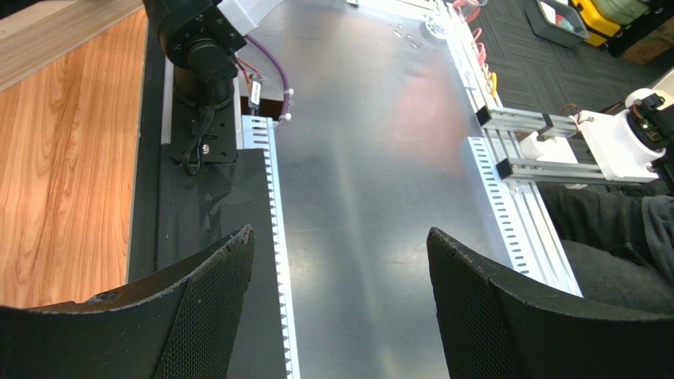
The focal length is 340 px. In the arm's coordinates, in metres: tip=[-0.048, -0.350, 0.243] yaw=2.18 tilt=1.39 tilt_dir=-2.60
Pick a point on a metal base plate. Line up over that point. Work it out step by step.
Metal base plate: pixel (372, 158)
Spot straight below the gripper: (258, 316)
Gap right in the image ≈ 0.132 m
Gap up in the image ≈ 0.224 m
Image right, in the arm's axes = (cos(yaw), sin(yaw)) = (cos(2.18), sin(2.18)) = (-0.572, 0.820)
Image up, in the arm's axes = (-sin(yaw), cos(yaw)) = (-0.820, -0.572)
Move = gap right * image right + gap up * image up = 0.132 * (-0.572, 0.820) + 0.224 * (-0.820, -0.572) = (-0.259, -0.020) m
Target = tip + move = (-0.048, -0.350) + (-0.259, -0.020) = (-0.307, -0.370) m
Distance to move = sqrt((-0.259)^2 + (-0.020)^2) = 0.260 m
Lined up before the move (within 0.02 m)? 0.260 >= 0.02, so no
